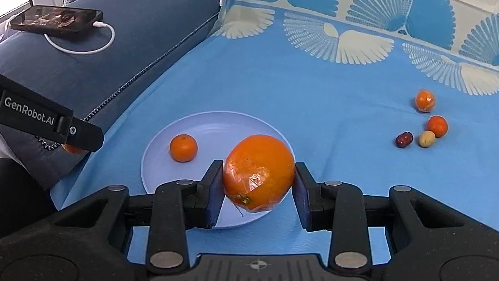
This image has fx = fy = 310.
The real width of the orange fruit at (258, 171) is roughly 0.029 m.
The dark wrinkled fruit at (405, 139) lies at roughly 0.440 m from the camera.
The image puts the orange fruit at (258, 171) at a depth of 0.124 m.
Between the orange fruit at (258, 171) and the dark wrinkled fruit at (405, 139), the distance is 0.388 m.
